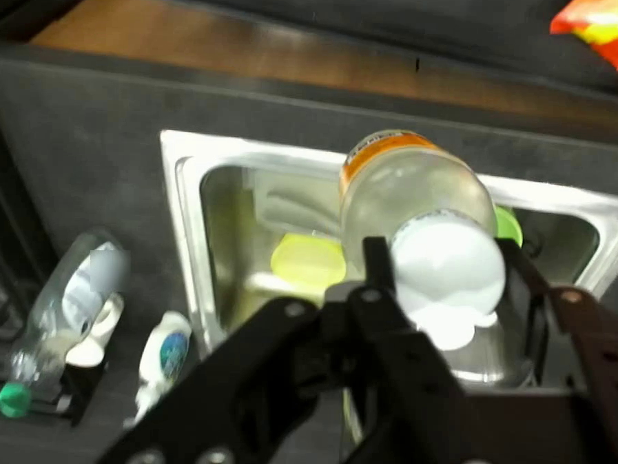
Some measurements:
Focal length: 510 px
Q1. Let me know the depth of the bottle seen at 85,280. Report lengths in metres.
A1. Close to 0.620 m.

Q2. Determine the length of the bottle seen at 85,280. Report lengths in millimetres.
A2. close to 238 mm

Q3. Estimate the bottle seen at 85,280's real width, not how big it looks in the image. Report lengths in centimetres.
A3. Just about 6.5 cm.

